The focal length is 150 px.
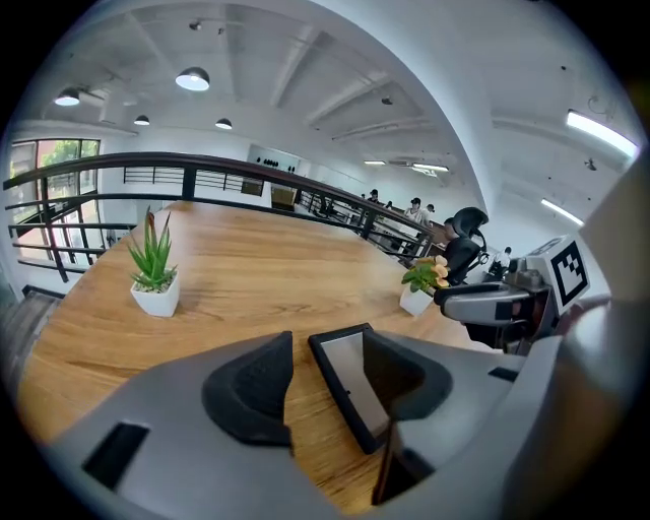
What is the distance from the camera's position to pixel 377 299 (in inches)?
13.79

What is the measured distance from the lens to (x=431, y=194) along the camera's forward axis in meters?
4.15

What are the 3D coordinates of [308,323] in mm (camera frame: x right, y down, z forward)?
(-26, 100, 223)

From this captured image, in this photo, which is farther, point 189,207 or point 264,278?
point 189,207

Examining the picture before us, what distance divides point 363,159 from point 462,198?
3.87m

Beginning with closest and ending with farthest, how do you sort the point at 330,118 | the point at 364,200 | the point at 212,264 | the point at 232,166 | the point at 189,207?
the point at 212,264 → the point at 189,207 → the point at 232,166 → the point at 364,200 → the point at 330,118

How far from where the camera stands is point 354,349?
0.645 ft

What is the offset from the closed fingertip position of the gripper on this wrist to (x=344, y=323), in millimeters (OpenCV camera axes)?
(25, 58, 138)

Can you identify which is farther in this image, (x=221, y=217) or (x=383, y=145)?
(x=383, y=145)

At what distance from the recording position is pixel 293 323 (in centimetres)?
21.4

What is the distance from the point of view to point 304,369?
157 mm

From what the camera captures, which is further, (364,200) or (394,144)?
(394,144)

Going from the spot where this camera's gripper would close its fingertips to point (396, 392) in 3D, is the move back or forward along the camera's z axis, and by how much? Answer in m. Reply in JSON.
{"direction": "back", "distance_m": 0.055}

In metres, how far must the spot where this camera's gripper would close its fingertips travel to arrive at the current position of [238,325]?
0.14

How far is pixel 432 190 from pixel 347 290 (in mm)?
5546

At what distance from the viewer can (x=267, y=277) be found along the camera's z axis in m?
0.29

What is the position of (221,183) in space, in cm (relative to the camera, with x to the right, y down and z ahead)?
(-331.1, -240.7, 407.4)

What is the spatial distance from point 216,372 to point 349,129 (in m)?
5.69

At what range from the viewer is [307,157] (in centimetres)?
498.1

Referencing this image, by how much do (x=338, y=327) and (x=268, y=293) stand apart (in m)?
0.13

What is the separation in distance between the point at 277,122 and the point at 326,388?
19.653 ft

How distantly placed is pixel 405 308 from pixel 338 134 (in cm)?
598.6

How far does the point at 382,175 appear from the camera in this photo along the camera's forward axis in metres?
5.36

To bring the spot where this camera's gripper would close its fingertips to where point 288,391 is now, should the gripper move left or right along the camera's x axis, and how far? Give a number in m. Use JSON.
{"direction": "left", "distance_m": 0.046}

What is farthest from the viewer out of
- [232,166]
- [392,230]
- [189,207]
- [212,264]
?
[392,230]

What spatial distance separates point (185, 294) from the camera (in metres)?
0.18

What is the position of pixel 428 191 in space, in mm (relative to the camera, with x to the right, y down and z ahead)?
(3339, -2180, 4208)
